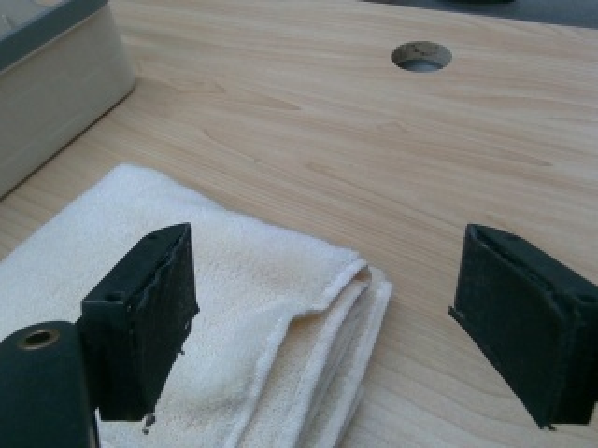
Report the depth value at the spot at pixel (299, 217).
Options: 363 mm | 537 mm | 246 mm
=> 246 mm
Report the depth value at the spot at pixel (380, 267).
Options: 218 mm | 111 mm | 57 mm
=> 218 mm
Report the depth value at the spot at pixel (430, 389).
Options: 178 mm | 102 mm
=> 178 mm
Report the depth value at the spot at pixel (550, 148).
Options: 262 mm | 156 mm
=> 262 mm
